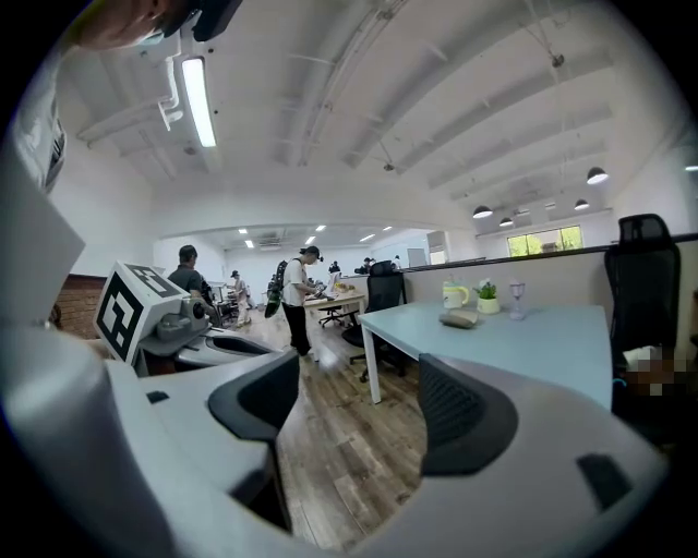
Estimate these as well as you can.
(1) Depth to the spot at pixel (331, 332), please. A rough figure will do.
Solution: 299 cm
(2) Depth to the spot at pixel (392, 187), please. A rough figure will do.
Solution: 405 cm
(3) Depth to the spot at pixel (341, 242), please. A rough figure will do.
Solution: 556 cm
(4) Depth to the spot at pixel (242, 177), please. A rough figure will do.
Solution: 244 cm
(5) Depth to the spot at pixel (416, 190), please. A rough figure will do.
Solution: 446 cm
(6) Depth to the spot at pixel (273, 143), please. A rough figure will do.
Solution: 221 cm
